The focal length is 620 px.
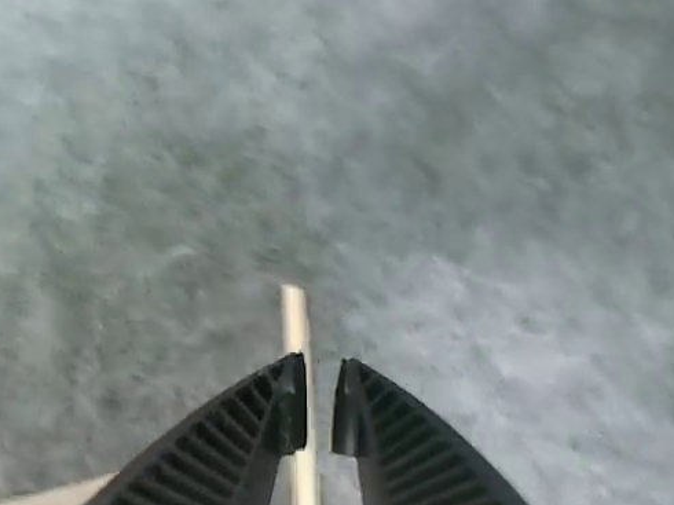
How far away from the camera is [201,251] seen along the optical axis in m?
0.18

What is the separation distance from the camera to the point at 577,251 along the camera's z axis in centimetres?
15.3

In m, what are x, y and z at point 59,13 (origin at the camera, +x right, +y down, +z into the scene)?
(-0.076, -0.066, 0.176)

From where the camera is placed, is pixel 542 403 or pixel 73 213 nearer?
pixel 542 403

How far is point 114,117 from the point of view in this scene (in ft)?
0.58

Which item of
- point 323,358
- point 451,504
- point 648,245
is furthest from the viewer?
point 323,358

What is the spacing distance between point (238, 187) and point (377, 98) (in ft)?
0.15

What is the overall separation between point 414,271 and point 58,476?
13.0cm

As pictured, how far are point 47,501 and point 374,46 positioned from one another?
163 millimetres

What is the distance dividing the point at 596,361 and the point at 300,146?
94 millimetres

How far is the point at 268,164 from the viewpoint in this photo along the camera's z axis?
168 millimetres

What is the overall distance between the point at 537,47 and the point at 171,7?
0.10 metres

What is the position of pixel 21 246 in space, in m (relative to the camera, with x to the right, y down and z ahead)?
(-0.094, -0.002, 0.188)

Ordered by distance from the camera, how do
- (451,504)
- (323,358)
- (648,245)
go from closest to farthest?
(451,504), (648,245), (323,358)

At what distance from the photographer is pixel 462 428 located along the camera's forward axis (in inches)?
6.44

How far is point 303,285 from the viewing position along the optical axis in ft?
0.56

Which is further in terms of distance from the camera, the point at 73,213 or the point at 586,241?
the point at 73,213

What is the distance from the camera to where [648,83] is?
146mm

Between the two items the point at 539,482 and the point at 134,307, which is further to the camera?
the point at 134,307

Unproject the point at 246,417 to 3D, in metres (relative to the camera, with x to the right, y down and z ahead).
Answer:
(-0.016, 0.030, 0.112)

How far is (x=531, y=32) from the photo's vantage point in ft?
0.49

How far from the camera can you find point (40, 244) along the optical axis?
0.19m
